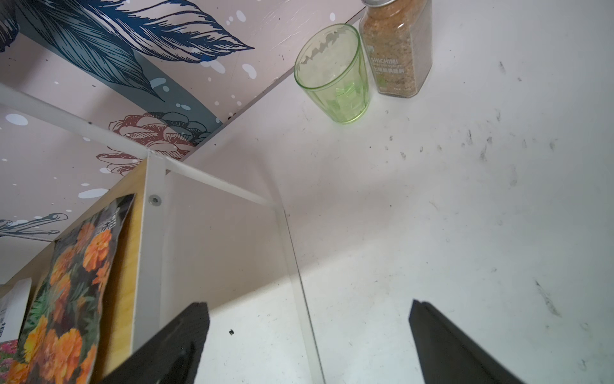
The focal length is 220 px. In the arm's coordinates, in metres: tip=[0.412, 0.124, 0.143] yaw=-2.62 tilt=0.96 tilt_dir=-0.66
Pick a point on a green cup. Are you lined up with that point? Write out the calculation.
Green cup: pixel (346, 96)
Going straight down, the gripper lands at: (374, 300)
Gap right in the image ≈ 0.003 m
Gap up in the image ≈ 0.184 m
Image right, in the arm's axes = (cos(yaw), sin(yaw)) = (cos(-2.62), sin(-2.62)) = (-0.867, -0.498)
Image up, in the arm's axes = (-sin(yaw), cos(yaw)) = (0.498, -0.867)
Move = gap right × image right + gap up × image up = 0.003 × (-0.867, -0.498) + 0.184 × (0.498, -0.867) = (0.089, -0.161) m
Target = tip + move = (0.412, 0.124) + (0.089, -0.161) = (0.501, -0.037) m
Distance to move = √(0.089² + (-0.161)²) = 0.184 m
Lined up (within 0.02 m)? 0.184 ≥ 0.02, so no
